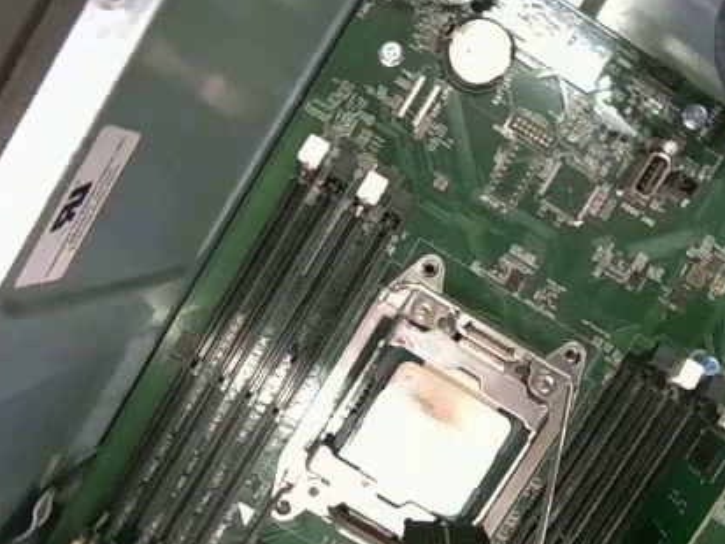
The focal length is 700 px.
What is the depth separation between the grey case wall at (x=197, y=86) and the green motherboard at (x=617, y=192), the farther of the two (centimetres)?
8.7 cm
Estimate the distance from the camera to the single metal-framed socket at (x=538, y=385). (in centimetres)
22.5 cm
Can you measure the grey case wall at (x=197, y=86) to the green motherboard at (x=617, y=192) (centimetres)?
14.7 cm
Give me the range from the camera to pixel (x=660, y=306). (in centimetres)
22.9 cm
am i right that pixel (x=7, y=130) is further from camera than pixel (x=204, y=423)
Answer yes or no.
No
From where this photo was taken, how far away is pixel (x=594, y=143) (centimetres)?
22.6 cm
